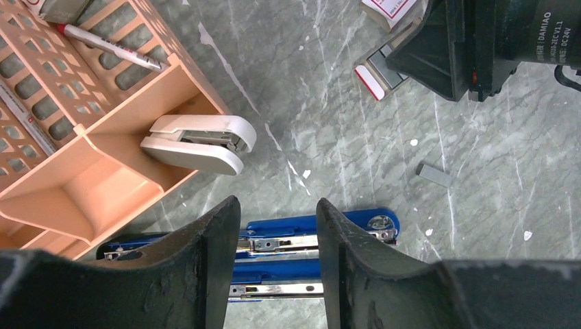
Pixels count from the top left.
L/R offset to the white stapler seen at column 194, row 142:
6.9 centimeters left
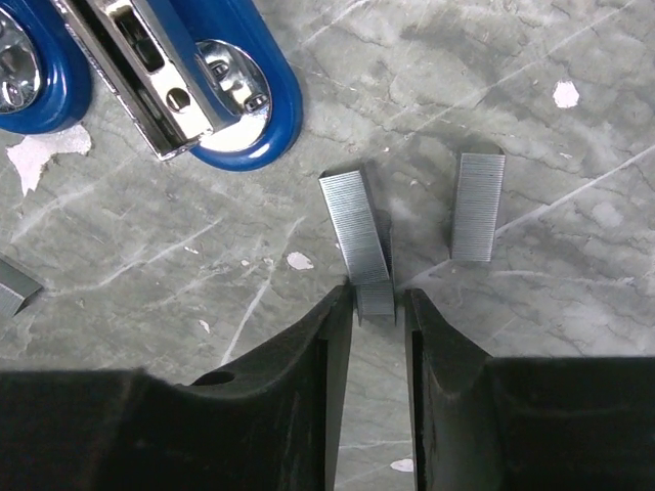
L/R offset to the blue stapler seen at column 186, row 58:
3.9 centimeters left
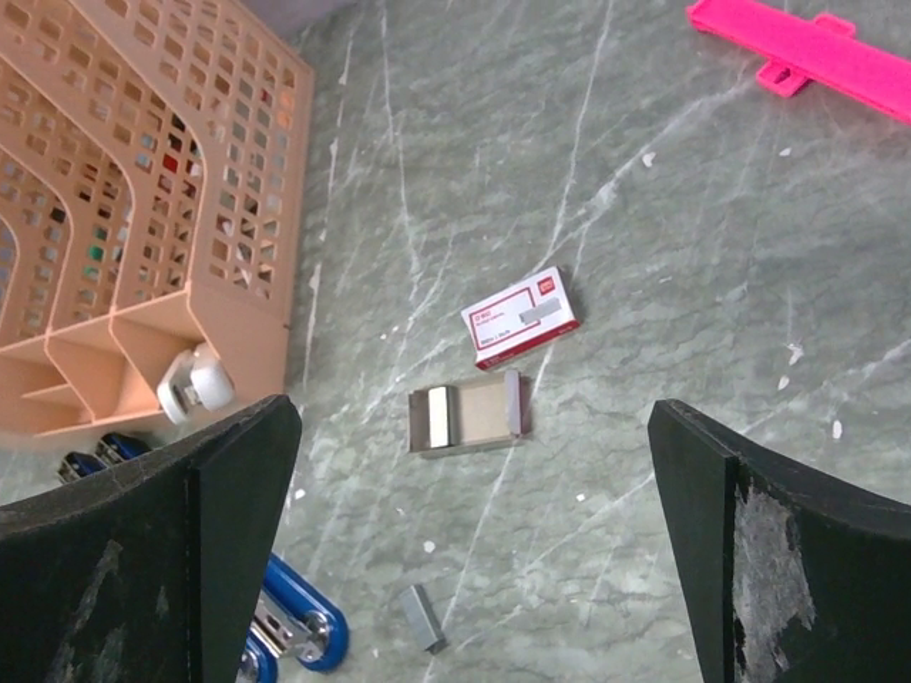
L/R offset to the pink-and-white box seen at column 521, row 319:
2.0 centimeters right
